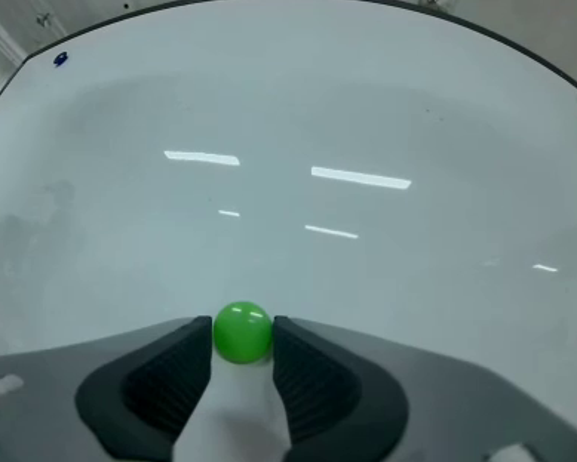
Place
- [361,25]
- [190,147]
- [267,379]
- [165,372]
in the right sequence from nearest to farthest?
[165,372]
[267,379]
[190,147]
[361,25]

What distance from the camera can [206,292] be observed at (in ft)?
0.358

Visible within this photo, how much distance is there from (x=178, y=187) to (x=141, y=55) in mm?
185

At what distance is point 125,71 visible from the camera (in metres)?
0.156

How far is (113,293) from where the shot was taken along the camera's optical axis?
106 millimetres

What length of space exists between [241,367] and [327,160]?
0.394ft

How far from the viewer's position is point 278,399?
98 millimetres

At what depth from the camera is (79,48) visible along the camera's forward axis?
184 millimetres

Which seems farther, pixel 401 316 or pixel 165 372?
pixel 401 316

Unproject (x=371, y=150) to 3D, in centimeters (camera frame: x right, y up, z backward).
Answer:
(5.1, 4.7, -13.0)

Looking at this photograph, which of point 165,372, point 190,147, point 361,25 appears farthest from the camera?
point 361,25

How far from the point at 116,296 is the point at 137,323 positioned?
0.84 inches

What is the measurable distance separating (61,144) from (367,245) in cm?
26.5

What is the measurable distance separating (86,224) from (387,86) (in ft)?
0.785

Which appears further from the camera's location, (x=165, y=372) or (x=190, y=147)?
(x=190, y=147)

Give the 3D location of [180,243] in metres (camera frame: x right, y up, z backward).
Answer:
(-0.059, -0.008, -0.115)

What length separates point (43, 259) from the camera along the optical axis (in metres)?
0.108

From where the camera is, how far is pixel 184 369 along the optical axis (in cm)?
7.5

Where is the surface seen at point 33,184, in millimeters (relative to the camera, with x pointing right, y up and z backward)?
(-234, 38, -124)

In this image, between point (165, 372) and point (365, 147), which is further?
point (365, 147)

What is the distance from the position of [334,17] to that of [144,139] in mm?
221

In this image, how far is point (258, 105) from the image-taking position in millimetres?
139

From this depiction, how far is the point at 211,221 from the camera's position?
118mm
